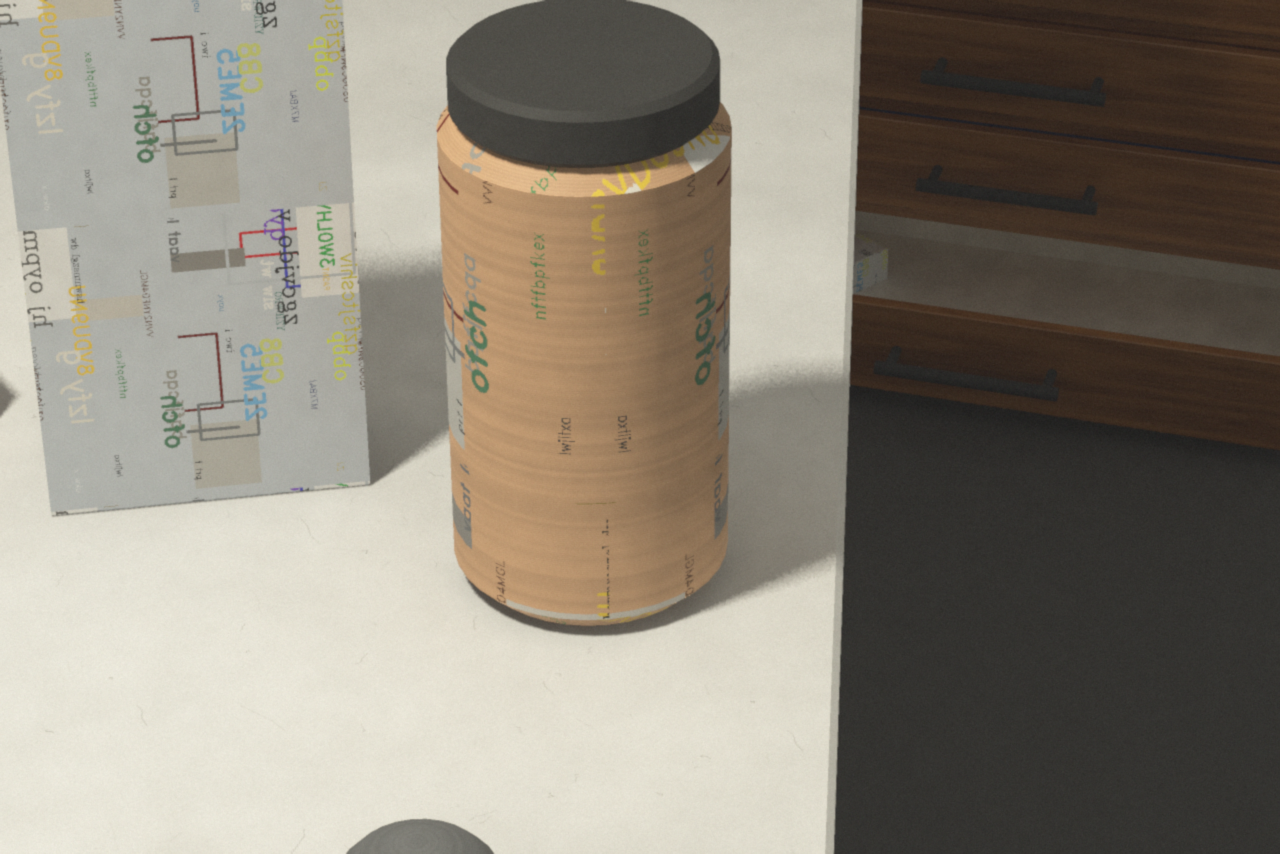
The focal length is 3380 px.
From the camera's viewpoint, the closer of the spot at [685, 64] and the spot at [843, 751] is the spot at [685, 64].
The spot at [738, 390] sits 96.4 cm from the camera.
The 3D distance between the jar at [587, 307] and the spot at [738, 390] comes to 16.0 cm.
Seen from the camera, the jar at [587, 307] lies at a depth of 81.0 cm.
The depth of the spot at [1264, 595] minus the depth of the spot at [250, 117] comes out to 159.9 cm.
